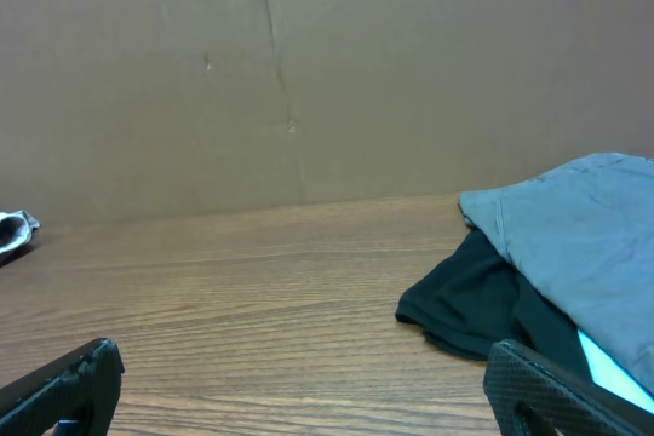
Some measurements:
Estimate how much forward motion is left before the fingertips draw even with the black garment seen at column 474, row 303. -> 8.4in
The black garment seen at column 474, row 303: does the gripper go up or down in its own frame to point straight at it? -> down
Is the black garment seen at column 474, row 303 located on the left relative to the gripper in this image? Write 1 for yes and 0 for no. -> 0
